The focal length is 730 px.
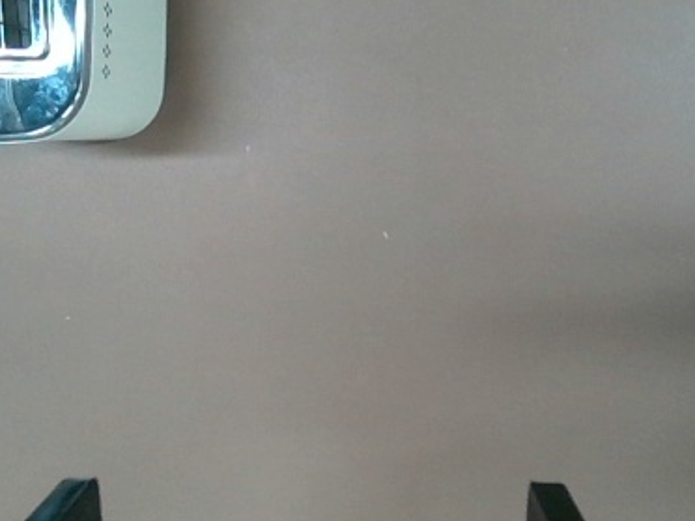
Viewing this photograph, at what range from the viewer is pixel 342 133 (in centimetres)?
62.0

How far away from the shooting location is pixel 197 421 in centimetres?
67.2

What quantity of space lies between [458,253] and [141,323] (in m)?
0.293

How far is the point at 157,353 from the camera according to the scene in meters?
0.664

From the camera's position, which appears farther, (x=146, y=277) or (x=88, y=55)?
(x=146, y=277)

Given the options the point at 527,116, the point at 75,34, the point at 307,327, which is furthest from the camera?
the point at 307,327

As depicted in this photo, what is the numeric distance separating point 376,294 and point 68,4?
33.5 centimetres

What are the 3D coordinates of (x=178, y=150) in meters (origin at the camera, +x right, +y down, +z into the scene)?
(-0.147, -0.096, 0.633)

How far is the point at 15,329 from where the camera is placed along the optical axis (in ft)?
2.197

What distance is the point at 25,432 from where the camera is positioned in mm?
686

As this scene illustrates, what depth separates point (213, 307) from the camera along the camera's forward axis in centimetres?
65.4

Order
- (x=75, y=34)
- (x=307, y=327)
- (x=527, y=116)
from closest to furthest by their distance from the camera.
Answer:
(x=75, y=34) < (x=527, y=116) < (x=307, y=327)

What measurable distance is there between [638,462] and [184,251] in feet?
1.480

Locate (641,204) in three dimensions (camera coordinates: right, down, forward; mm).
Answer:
(252, -48, 613)

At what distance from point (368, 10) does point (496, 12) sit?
0.106 meters

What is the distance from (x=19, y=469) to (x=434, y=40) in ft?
1.808

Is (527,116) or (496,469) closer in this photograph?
(527,116)

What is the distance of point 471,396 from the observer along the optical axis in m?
0.651

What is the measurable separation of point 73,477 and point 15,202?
0.263m

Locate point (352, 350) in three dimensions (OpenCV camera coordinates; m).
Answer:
(0.004, 0.080, 0.651)

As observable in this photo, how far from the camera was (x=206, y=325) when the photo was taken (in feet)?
2.155

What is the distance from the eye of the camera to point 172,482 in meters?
0.684
